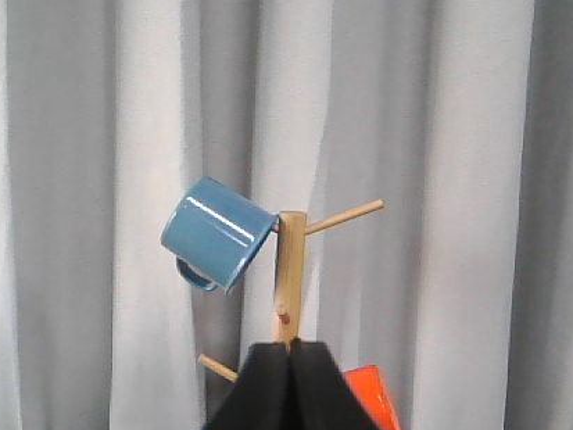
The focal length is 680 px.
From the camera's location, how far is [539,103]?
0.660m

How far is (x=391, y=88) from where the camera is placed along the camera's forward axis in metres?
0.663

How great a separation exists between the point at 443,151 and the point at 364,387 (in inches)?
9.67

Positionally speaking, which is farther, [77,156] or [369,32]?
[77,156]

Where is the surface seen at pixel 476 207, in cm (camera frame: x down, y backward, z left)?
(-0.7, -64.9, -18.0)

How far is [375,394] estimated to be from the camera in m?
0.523

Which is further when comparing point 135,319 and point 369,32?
point 135,319

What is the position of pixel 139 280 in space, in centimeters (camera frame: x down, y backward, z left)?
(6.7, -69.6, 15.0)

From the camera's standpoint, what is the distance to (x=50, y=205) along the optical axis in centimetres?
68.9

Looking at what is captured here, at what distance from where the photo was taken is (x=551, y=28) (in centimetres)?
64.6

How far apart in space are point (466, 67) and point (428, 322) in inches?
9.79

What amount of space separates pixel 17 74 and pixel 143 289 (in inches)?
9.36

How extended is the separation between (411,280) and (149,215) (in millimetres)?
272

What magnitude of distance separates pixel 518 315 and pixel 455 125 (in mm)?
209

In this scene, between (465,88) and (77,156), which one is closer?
(465,88)

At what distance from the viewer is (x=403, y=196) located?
0.683m

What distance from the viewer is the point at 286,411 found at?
91 millimetres

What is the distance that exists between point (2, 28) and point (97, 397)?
384 mm

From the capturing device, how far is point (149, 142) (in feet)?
2.167

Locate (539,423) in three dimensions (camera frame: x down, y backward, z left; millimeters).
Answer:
(215, -706, -260)

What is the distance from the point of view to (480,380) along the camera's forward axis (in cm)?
68.1
